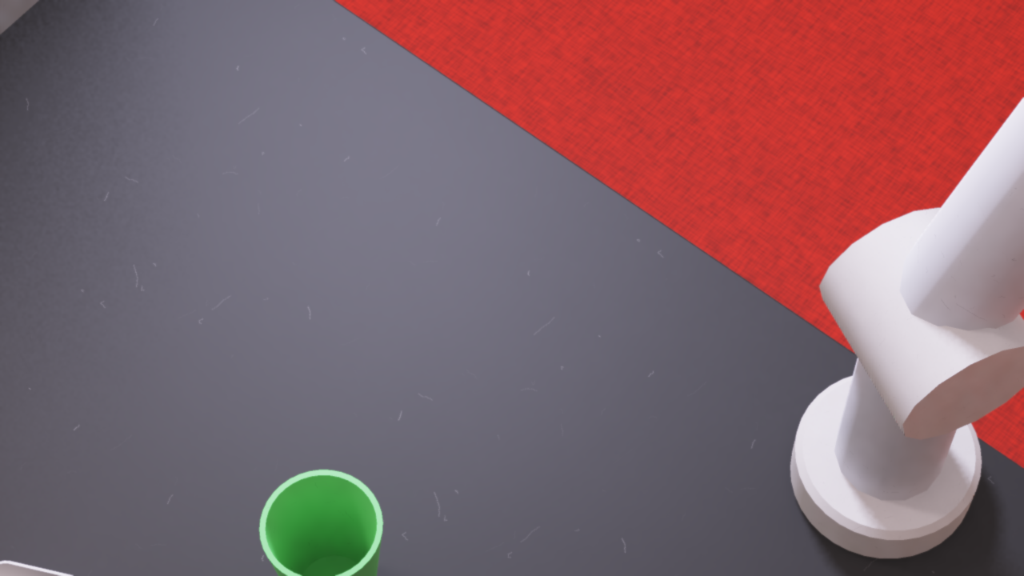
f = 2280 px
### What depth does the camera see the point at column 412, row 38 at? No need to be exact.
2.3 metres

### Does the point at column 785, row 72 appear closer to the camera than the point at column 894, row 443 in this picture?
no

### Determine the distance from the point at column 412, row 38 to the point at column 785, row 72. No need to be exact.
0.4 metres

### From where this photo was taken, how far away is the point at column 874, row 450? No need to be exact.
1.2 metres

